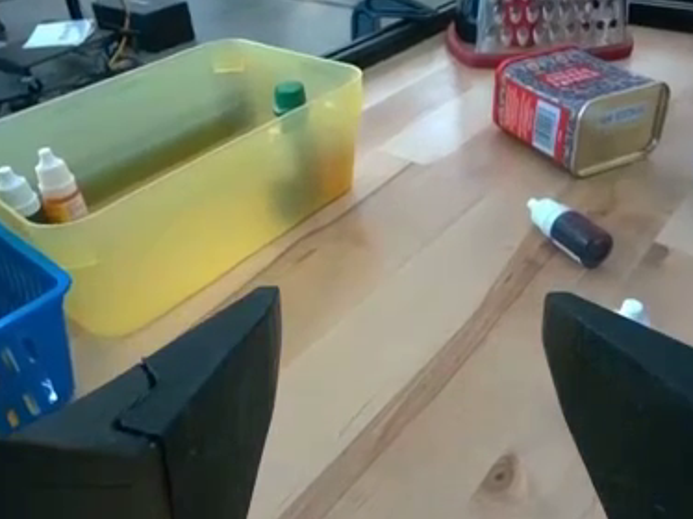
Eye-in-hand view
Which one is physically more compact, the yellow tray near 206,177 or the red tin near 579,108? the red tin
Is the yellow tray near 206,177 on the right-hand or left-hand side of the red tin near 579,108 in this picture? left
